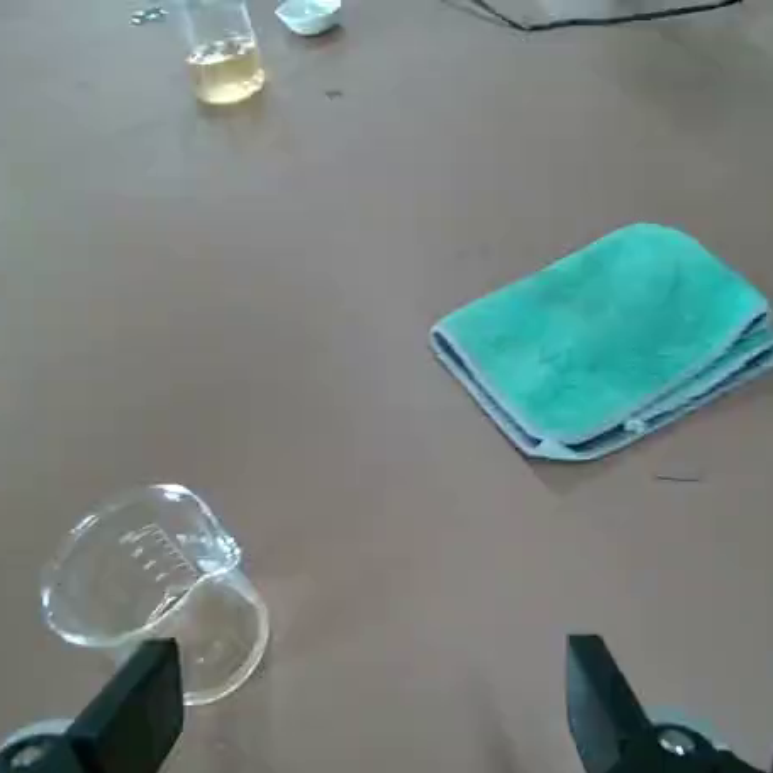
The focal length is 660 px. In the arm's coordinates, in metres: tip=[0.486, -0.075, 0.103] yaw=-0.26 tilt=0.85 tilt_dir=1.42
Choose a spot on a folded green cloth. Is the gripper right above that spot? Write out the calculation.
Folded green cloth: pixel (612, 336)
Where the gripper would land: (431, 753)
Error right in the picture: about 0.098 m
Error up in the picture: about 0.183 m
Picture right, in the arm's axes = (cos(yaw), sin(yaw)) = (cos(-0.26), sin(-0.26)) = (0.966, -0.257)
Picture up, in the arm's axes = (-sin(yaw), cos(yaw)) = (0.257, 0.966)
Move = error right * picture right + error up * picture up = 0.098 * (0.966, -0.257) + 0.183 * (0.257, 0.966) = (0.142, 0.152) m
Goal = tip + move = (0.486, -0.075) + (0.142, 0.152) = (0.628, 0.077) m
Distance to move = sqrt(0.142^2 + 0.152^2) = 0.208 m
Lined up (within 0.02 m)? 0.208 >= 0.02, so no
